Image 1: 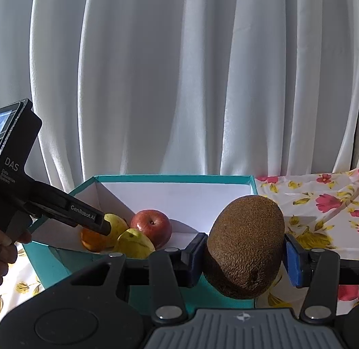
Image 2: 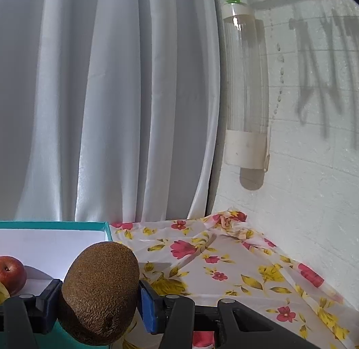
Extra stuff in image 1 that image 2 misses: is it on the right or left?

Left

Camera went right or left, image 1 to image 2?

Right

